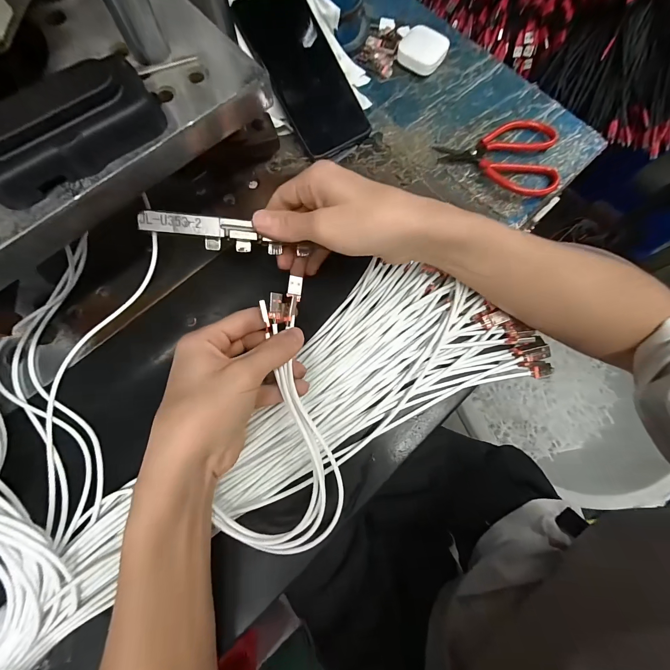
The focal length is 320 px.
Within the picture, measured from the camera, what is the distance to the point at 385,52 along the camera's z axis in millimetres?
368

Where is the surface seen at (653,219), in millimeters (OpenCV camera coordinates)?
(1150, -416, 1155)

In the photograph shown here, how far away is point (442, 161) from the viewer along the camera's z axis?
1.122 feet

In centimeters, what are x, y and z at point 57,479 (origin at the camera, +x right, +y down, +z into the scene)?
(-22.0, 11.4, 25.4)

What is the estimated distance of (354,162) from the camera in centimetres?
34.1

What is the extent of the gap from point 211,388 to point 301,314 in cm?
14.8

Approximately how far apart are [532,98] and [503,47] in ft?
0.732

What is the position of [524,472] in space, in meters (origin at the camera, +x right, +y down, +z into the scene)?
(0.258, 0.187, 0.435)

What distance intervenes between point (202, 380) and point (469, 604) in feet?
1.235

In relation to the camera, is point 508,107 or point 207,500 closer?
point 207,500

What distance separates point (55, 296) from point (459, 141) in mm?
432

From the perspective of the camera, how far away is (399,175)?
1.103 feet

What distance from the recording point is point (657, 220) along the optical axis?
113.9 centimetres

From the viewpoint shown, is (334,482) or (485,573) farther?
(485,573)

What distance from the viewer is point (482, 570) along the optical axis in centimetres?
35.9

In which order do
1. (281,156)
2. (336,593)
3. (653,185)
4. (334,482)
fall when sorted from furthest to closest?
(653,185) > (336,593) > (281,156) > (334,482)

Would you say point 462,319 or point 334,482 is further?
point 462,319

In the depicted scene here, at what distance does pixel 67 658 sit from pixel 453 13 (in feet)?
2.816

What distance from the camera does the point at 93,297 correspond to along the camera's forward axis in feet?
0.989

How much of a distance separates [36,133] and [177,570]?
0.835 feet

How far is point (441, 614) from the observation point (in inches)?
13.98

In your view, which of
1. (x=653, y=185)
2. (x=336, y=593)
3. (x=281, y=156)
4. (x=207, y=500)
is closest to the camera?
(x=207, y=500)

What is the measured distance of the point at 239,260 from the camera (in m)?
0.348
